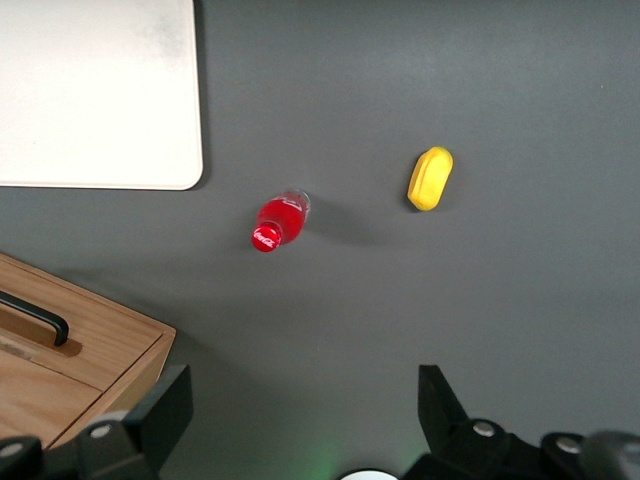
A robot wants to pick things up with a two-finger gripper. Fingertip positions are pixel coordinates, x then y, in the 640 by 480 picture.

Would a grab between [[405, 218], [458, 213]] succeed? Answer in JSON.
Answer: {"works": false, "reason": "slips"}

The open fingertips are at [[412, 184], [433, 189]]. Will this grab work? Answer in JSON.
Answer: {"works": false, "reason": "too_narrow"}

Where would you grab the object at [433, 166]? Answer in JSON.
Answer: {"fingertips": [[405, 169], [446, 184]]}

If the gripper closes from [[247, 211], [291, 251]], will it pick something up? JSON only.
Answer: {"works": true}

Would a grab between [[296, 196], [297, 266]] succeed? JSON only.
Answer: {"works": false, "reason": "slips"}

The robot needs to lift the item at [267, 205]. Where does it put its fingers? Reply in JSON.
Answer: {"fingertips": [[261, 205], [282, 257]]}

